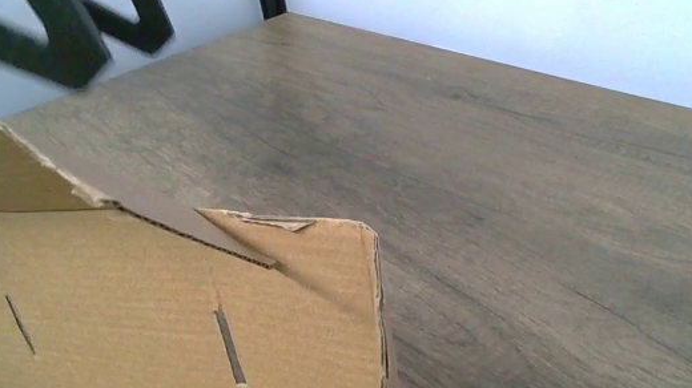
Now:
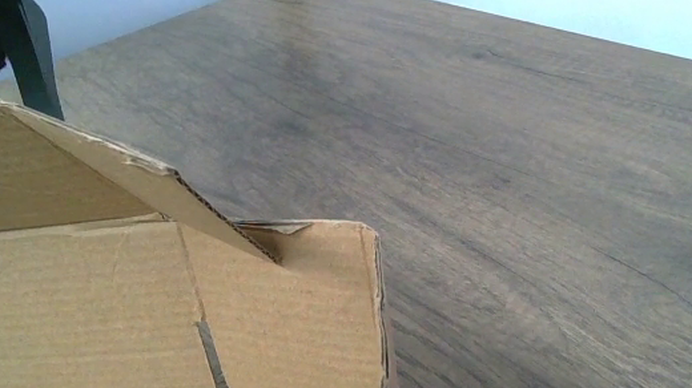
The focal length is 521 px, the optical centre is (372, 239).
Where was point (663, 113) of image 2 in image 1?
[627, 152]
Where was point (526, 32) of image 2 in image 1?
[501, 73]
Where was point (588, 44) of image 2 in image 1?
[559, 85]
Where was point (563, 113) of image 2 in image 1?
[534, 152]
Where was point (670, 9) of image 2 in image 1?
[633, 53]
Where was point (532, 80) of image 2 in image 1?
[506, 120]
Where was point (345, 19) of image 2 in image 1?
[330, 60]
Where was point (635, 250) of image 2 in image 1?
[599, 285]
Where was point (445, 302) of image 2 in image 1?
[420, 337]
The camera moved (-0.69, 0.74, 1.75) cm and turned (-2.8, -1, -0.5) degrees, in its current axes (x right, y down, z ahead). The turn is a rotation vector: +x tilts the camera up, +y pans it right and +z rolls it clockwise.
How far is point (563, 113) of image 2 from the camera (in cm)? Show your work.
Match in image 1: (534, 152)
Lens distortion: small
With the camera's turn undone = (534, 152) rotated by (2.8, 1, 0.5) degrees = (546, 127)
Disparity in x = 546 − 563 = -17 px
Pixels from centre = 546 − 372 = 174 px
Depth = (focal length × move right − pixels from centre × move ahead) / disparity = (521 × (-0.69) − 174 × 1.75) / (-17) = (-359.49 − 304.5) / (-17) = -663.99 / (-17) = 39.1 cm
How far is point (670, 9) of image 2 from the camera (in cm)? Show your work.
Match in image 1: (633, 53)
Lens distortion: small
With the camera's turn undone = (633, 53) rotated by (2.8, 1, 0.5) degrees = (651, 24)
Disparity in x = 651 − 670 = -19 px
Pixels from centre = 651 − 372 = 279 px
Depth = (focal length × move right − pixels from centre × move ahead) / disparity = (521 × (-0.69) − 279 × 1.75) / (-19) = (-359.49 − 488.25) / (-19) = -847.74 / (-19) = 44.6 cm
